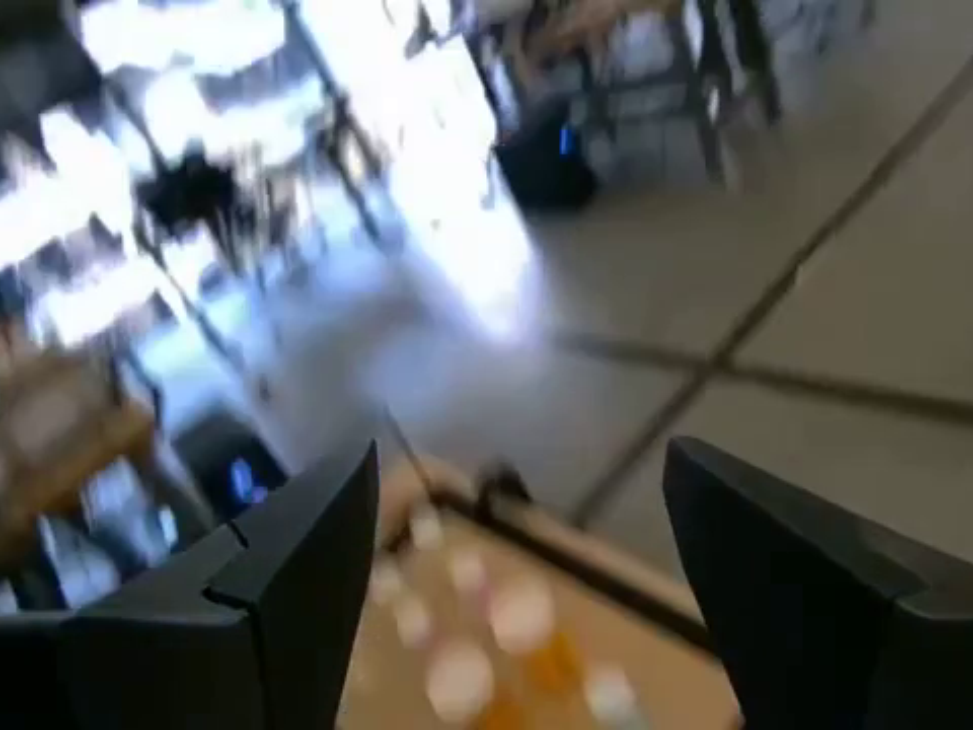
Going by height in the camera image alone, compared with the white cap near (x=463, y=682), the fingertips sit higher.
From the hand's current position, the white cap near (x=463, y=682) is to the left.
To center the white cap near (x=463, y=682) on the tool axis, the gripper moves 1 cm left and 28 cm down.
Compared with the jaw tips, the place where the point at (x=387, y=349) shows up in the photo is higher.
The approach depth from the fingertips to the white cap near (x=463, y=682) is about 22 cm.
